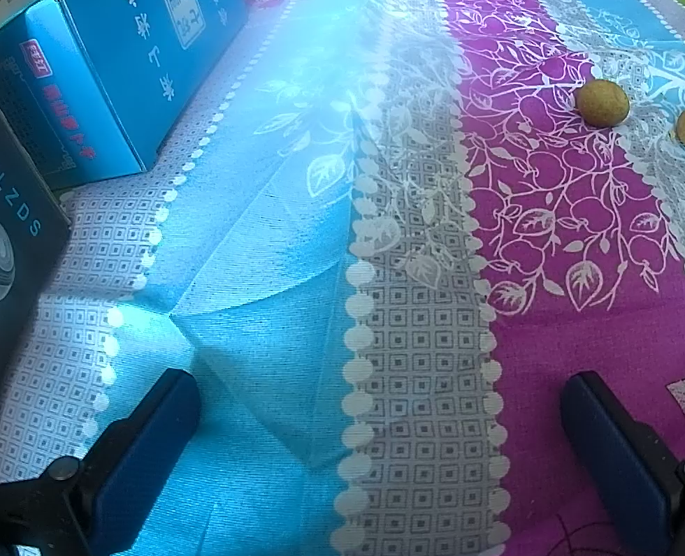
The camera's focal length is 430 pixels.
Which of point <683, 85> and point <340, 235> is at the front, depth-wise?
point <340, 235>
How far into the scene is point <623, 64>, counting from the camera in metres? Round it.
0.17 meters
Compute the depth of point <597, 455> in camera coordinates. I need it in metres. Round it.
0.07 meters
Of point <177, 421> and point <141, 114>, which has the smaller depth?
point <177, 421>
